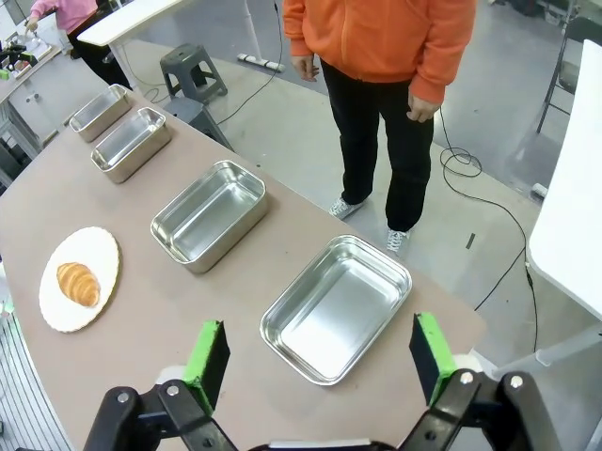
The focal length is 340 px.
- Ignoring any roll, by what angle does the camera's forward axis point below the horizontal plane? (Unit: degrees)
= 57
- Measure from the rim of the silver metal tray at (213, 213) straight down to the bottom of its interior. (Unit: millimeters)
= 53
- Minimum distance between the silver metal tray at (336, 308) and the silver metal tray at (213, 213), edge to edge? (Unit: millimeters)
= 127
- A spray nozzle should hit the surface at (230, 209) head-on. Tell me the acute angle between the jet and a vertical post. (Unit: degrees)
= 1
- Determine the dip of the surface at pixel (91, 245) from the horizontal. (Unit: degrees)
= 8
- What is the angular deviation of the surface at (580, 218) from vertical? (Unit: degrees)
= 89
